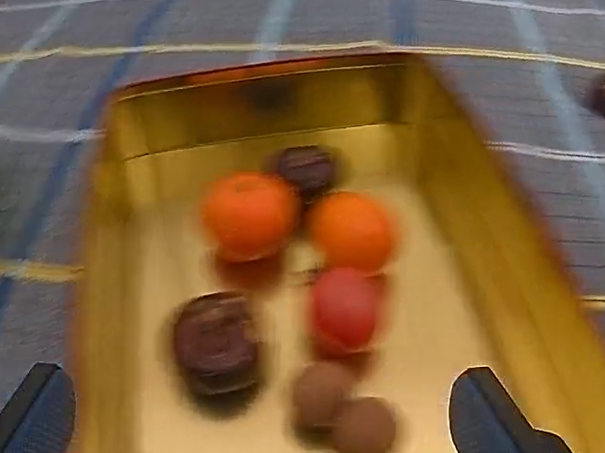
Tap the dark brown fruit @ (218, 349) on its left side, camera view. Does the dark brown fruit @ (218, 349) end up farther or closer, relative to the red fruit @ (343, 299)?
Answer: closer
When pixel columns are numbered from the left, which object has the smaller column index, the red fruit @ (343, 299) or the dark brown fruit @ (218, 349)?
Answer: the dark brown fruit
